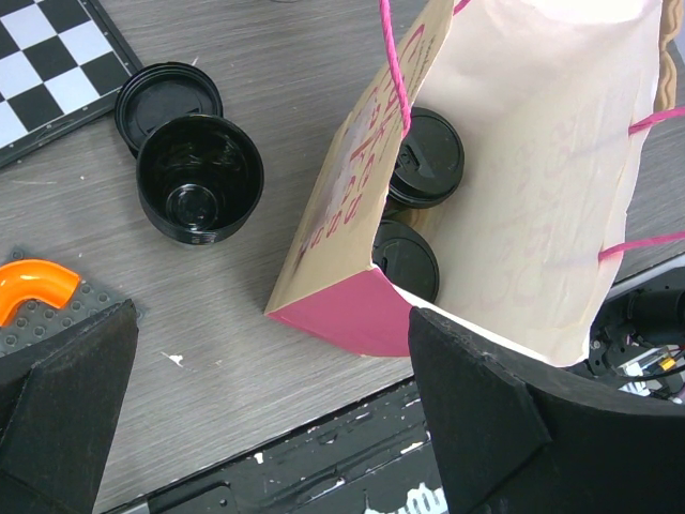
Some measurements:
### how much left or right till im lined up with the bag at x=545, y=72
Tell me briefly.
About 7.3 in to the right, I think.

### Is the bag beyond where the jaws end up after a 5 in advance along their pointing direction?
Yep.

